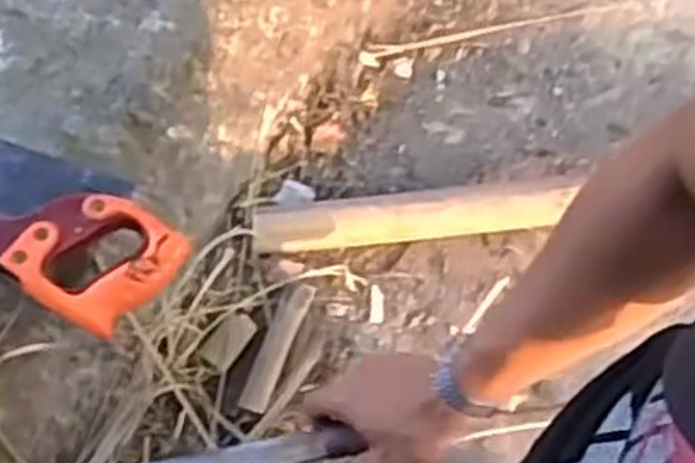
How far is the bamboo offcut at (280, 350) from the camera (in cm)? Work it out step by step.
Opposite edges: (303, 282), (247, 416)
True size ≈ 13.1 cm
Size in pixels = √((303 - 247)² + (416 - 282)²) = 145 px
Focal length ≈ 990 px
Depth = focal length · true size / size in pixels = 990 · 13.1 / 145 = 89.4 cm
